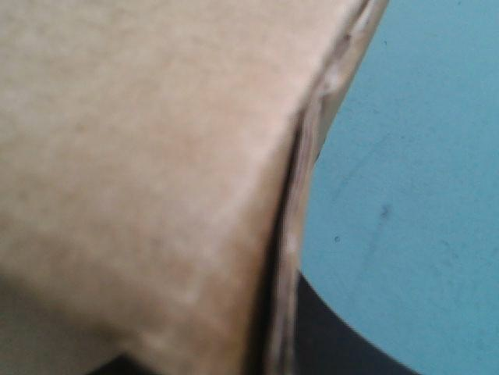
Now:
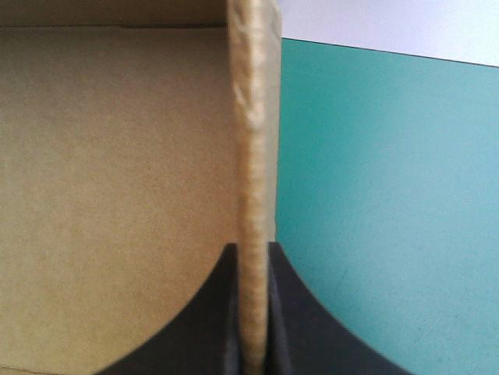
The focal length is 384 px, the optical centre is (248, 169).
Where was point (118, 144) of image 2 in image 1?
out of view
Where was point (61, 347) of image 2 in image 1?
out of view
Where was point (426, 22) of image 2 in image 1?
out of view
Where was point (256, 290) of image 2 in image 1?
moved
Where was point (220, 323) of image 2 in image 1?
on the gripper
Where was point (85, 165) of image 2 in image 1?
out of view
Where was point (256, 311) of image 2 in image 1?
moved
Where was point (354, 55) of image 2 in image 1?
out of view
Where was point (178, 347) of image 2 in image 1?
on the gripper
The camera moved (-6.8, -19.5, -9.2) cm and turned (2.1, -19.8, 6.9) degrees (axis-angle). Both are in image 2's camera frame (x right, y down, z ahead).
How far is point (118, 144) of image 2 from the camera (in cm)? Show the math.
In image 1: out of view, so can't triangulate
Estimated depth ~ 17.6 cm
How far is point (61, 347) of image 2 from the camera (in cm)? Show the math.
In image 1: out of view, so can't triangulate
Estimated depth ~ 19.6 cm
